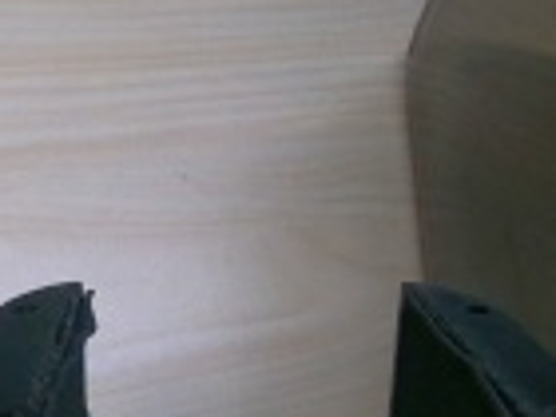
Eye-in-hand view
**Is the surface at x=101, y=232 more remote from the camera than the surface at x=319, y=160?
A. No
B. Yes**
A. No

**Has the surface at x=176, y=327 got more than 100 mm of space between it and the camera?
A. Yes
B. No**
A. Yes

**How far off is the surface at x=204, y=371 from whoever took this picture?
A. 389 mm
B. 193 mm**
B. 193 mm

**Depth reading at the surface at x=148, y=387?
A. 187 mm
B. 95 mm
C. 49 mm
D. 25 mm**
A. 187 mm

**How far is the surface at x=21, y=21 away from the surface at x=264, y=212?
A. 45 mm
B. 89 mm
C. 22 mm**
B. 89 mm

